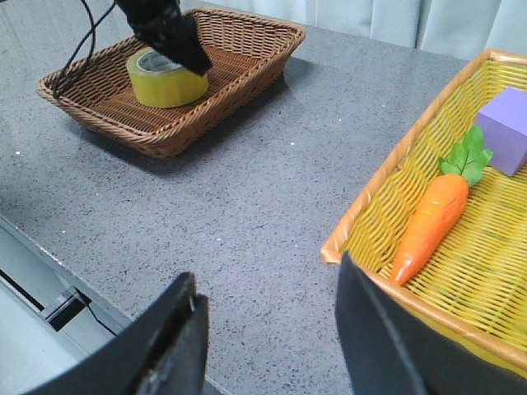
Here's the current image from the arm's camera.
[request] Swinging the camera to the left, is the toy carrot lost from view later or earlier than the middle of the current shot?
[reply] earlier
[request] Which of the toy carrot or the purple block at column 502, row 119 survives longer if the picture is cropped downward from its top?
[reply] the toy carrot
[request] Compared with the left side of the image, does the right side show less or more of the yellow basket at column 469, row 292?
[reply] more
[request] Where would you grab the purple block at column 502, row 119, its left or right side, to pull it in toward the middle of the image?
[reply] left
